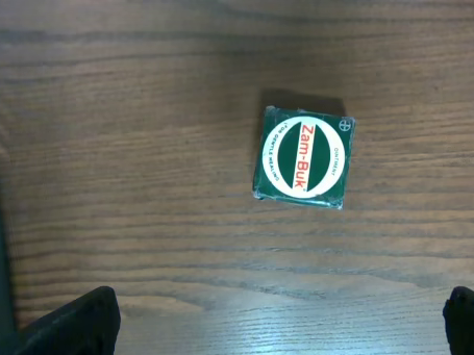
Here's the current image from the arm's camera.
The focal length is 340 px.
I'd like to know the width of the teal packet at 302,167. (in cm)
About 6.1 cm
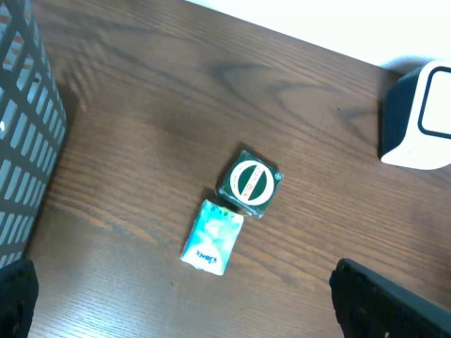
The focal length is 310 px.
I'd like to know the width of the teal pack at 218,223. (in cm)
About 5.1 cm
